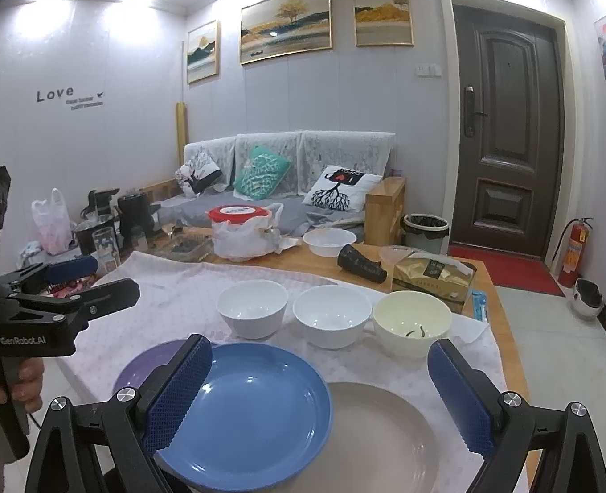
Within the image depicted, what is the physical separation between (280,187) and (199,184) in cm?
71.9

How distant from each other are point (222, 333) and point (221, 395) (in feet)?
0.526

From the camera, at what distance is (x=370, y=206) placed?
1174mm

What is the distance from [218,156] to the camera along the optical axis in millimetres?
2148

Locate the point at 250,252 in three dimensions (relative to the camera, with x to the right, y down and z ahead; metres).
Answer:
(-0.129, 0.014, 0.670)

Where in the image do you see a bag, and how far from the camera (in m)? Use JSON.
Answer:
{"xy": [242, 229], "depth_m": 0.647}

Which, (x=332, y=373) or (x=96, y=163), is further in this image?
(x=96, y=163)

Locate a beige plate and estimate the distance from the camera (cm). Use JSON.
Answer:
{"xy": [363, 457], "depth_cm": 21.8}

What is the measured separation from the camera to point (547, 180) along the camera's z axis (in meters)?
1.407

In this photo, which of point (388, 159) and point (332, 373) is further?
point (388, 159)

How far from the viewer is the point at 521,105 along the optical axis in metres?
1.318

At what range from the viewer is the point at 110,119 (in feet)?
5.209

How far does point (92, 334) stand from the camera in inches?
15.98

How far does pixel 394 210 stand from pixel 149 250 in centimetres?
105.3

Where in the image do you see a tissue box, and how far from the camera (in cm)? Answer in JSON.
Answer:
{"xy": [434, 278], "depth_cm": 46.3}

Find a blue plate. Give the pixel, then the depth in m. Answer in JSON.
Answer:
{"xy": [247, 418], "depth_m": 0.255}

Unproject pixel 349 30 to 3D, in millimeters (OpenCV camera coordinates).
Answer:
(299, -1543, 1481)

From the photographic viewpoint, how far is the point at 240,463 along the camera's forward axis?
0.198 meters

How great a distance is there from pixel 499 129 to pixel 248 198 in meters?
1.916

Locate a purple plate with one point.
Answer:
(149, 365)

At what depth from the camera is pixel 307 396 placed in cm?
27.9

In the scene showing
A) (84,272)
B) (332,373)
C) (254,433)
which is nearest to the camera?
(84,272)
